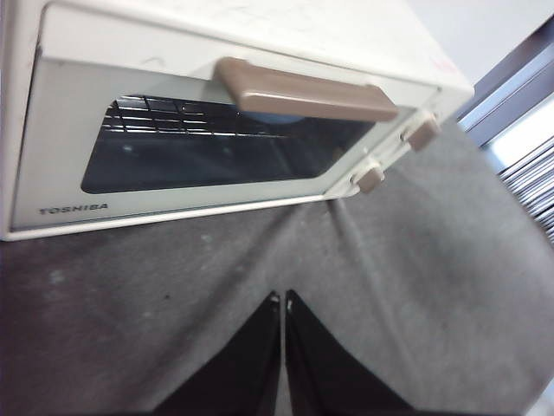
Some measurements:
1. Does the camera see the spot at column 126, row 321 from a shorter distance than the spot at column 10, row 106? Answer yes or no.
no
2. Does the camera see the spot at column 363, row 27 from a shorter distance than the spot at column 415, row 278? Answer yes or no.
yes
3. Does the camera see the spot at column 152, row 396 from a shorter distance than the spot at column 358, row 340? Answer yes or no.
yes
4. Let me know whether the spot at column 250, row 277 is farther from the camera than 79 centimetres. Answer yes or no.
no
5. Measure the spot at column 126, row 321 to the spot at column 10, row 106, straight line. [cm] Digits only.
17.1
